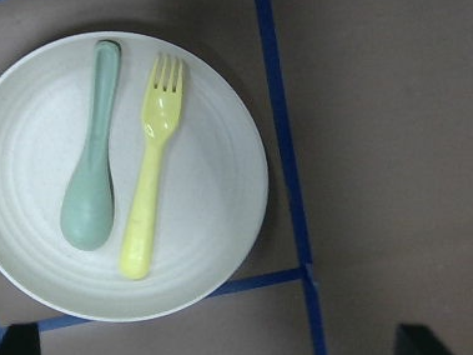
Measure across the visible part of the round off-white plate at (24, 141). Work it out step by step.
Actual size ≈ 20.4 cm
Opposite edges: (104, 33), (125, 320)
Apparent size = sqrt((125 - 104)^2 + (320 - 33)^2) = 288 px
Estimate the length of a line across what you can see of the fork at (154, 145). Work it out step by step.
Actual size ≈ 16.2 cm
Opposite edges: (128, 276), (172, 56)
Apparent size = sqrt((172 - 128)^2 + (276 - 56)^2) = 224 px
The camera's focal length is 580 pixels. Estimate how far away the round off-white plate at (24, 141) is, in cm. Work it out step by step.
Depth = focal length * actual size / apparent size = 580 * 20.4 / 288 = 41.1 cm
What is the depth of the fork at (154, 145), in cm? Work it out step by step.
Depth = focal length * actual size / apparent size = 580 * 16.2 / 224 = 41.9 cm
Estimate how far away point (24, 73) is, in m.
0.371
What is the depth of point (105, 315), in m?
0.424
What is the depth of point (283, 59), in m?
0.388
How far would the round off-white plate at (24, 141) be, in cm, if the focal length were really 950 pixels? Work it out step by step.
Depth = focal length * actual size / apparent size = 950 * 20.4 / 288 = 67.3 cm
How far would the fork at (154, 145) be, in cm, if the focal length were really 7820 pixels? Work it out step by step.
Depth = focal length * actual size / apparent size = 7820 * 16.2 / 224 = 565.6 cm
